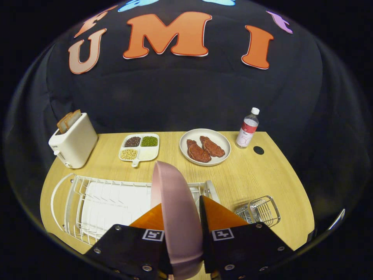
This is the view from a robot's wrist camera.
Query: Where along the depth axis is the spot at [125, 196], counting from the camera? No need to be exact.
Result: I'd estimate 29 cm.
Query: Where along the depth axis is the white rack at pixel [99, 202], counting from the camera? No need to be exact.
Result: I'd estimate 26 cm.
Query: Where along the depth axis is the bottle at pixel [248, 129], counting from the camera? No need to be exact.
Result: I'd estimate 42 cm.
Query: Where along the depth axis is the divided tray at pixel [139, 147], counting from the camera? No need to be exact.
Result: I'd estimate 45 cm.
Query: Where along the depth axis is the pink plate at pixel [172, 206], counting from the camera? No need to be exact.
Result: I'd estimate 8 cm.
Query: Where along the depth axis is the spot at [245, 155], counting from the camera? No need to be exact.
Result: I'd estimate 46 cm.
